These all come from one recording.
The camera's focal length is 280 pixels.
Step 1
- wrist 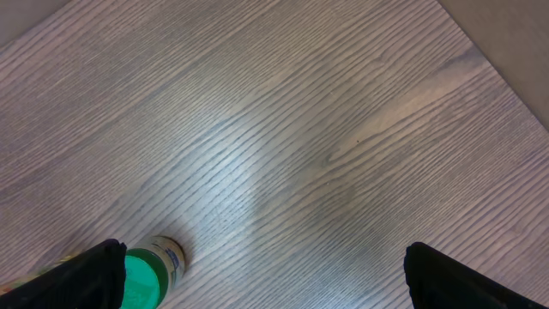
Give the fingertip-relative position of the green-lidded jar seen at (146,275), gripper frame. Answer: 11.8 cm left, then 14.1 cm down, then 11.6 cm forward.
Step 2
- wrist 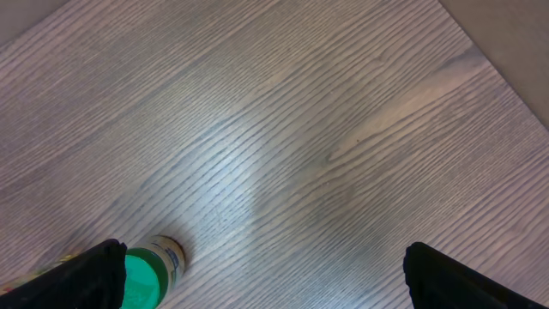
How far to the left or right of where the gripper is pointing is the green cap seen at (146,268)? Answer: 12.1 cm left.
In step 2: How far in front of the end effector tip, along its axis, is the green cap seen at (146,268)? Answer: 12.2 cm.
